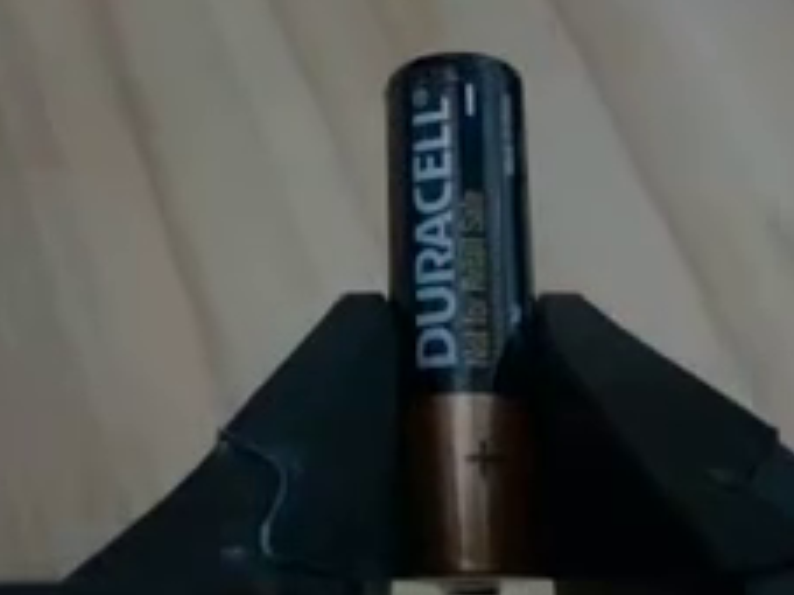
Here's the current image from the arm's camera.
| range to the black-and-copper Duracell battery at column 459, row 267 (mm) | 101 |
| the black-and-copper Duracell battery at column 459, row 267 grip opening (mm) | 11 |
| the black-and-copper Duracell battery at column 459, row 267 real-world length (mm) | 48 |
